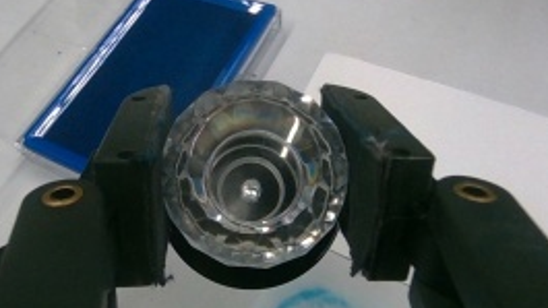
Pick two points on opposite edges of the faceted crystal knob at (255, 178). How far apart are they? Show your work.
Real span ~ 3.8 cm
Edges: (255, 81), (255, 267)
Span in the image = 267 - 81 = 186 px
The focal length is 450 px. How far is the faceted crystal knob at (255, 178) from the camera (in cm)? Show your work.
Depth = focal length * real span / span in the image = 450 * 3.8 / 186 = 9.2 cm
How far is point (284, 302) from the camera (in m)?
0.186
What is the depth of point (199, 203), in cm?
9.2
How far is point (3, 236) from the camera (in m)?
0.220
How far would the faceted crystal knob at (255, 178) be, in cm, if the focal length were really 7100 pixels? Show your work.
Depth = focal length * real span / span in the image = 7100 * 3.8 / 186 = 145.1 cm
